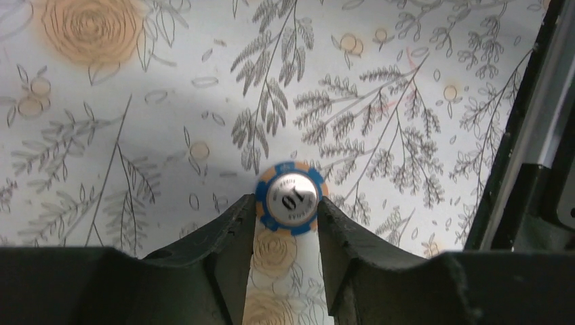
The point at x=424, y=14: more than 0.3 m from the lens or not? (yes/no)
no

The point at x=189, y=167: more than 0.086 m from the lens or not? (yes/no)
yes

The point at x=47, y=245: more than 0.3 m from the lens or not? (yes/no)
no

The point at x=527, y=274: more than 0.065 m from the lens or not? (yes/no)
no

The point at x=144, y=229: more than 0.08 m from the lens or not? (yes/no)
yes

